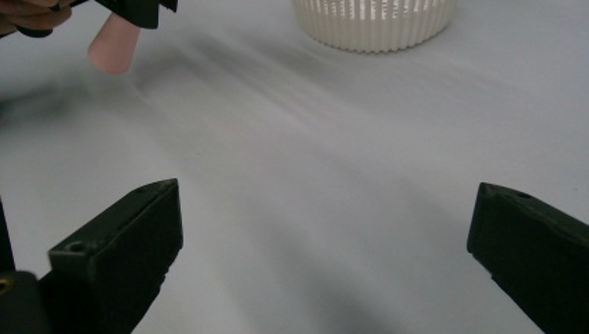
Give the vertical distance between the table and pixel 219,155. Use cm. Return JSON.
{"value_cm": 0.0}

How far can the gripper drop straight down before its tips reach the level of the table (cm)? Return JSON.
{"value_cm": 6.0}

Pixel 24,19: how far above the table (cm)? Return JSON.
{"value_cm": 7.9}

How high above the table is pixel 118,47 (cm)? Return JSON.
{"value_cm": 5.2}

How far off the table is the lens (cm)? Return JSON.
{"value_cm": 15.4}

